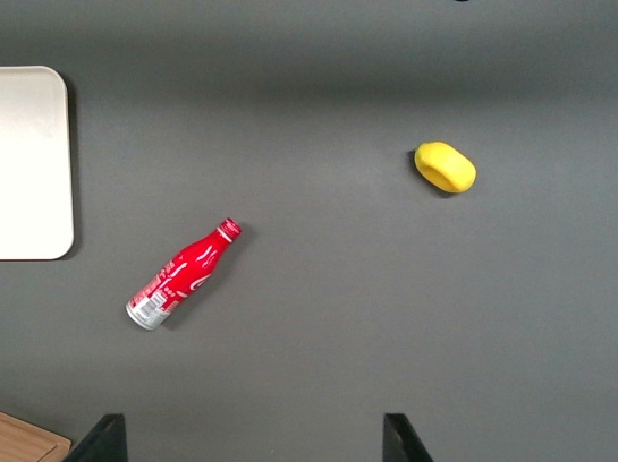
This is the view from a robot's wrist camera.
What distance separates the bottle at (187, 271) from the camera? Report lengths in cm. 56 cm from the camera.
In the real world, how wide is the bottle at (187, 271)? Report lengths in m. 0.05 m, roughly.
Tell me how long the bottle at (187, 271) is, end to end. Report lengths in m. Probably 0.19 m.
